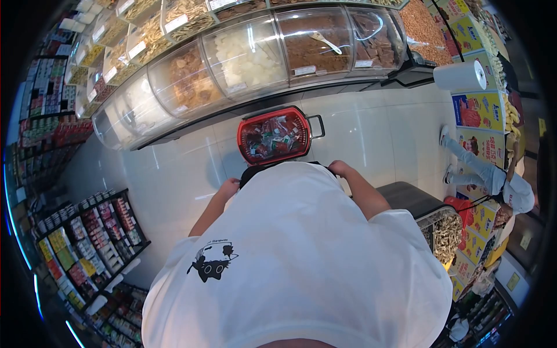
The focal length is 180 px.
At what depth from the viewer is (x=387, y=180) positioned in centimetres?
149.2

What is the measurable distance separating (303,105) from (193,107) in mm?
905

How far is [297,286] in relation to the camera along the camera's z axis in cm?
15.5

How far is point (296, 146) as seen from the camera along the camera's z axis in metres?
1.168

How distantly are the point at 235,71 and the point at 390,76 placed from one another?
851 millimetres

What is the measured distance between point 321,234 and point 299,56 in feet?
2.496

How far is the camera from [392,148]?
1.399 metres

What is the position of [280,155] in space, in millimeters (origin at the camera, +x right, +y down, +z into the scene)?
(18, -141, 1154)

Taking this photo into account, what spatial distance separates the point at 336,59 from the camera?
2.214ft

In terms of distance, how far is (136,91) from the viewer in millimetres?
684

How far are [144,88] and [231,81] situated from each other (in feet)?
1.667

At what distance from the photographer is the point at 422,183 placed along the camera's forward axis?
145.1 cm

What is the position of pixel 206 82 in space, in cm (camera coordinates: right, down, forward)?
(-37.0, -49.1, 77.7)

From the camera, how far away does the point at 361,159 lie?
4.766ft

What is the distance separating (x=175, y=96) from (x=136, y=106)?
0.275 metres

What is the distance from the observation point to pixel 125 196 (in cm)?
164.2

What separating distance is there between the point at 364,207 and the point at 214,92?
85.1 centimetres

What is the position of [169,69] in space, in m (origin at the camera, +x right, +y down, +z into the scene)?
(-0.589, -0.589, 0.707)
